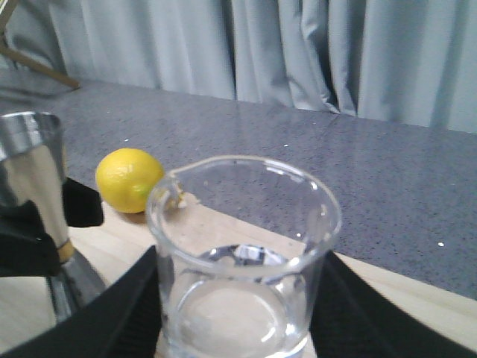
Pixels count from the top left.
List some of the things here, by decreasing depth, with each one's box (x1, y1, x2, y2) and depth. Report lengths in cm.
gray curtain: [7, 0, 477, 132], 52.8 cm
yellow lemon: [95, 148, 164, 213], 34.0 cm

